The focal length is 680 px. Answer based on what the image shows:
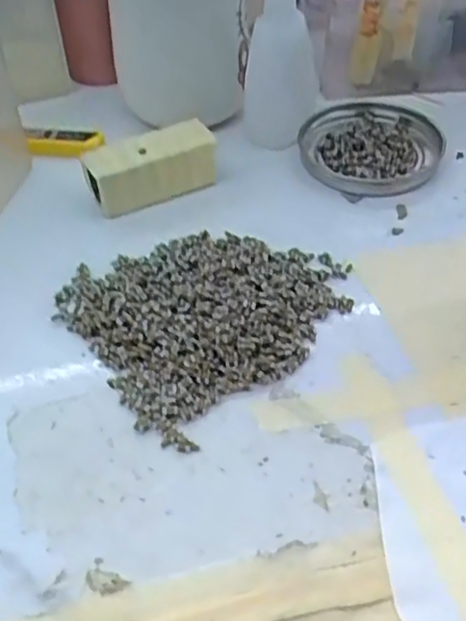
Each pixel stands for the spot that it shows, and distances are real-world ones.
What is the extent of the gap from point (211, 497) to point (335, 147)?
22.5 cm

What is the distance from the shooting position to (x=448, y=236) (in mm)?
337

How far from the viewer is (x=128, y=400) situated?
0.884ft

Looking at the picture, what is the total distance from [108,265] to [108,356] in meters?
0.06

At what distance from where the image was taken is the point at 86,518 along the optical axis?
0.775 ft

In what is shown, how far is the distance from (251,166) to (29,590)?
24.9cm

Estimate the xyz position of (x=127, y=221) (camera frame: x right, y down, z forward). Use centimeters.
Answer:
(-5.3, -4.4, 35.0)

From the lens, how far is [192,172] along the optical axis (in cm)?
35.9

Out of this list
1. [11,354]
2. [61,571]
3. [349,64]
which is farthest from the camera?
[349,64]

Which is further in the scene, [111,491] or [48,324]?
[48,324]

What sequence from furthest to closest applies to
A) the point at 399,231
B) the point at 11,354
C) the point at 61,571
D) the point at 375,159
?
the point at 375,159
the point at 399,231
the point at 11,354
the point at 61,571

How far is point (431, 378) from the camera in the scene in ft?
0.90

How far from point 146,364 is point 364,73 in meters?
0.25

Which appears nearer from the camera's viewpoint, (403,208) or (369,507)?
(369,507)

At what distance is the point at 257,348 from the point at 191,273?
57 millimetres

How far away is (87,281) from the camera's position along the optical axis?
0.32 metres

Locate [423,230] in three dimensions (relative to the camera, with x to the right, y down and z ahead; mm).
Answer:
(96, -40, 340)

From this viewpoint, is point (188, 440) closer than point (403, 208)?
Yes

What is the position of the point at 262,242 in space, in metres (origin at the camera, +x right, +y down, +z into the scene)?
(0.014, -0.033, 0.332)

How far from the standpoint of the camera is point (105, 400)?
27.2 cm

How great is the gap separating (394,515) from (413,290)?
0.393 feet

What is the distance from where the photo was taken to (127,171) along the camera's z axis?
0.34m

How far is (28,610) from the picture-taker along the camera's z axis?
21.3 cm
